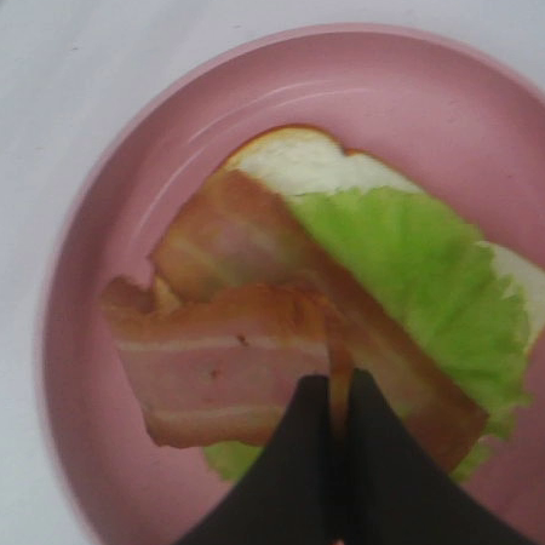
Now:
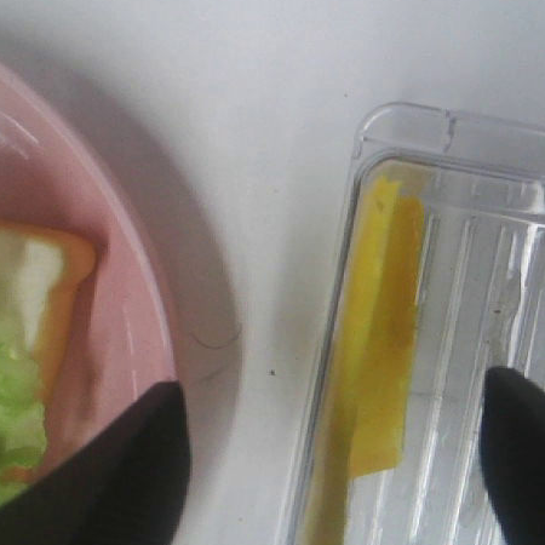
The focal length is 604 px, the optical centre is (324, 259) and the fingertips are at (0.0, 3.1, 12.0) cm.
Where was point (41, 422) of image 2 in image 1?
[515, 408]
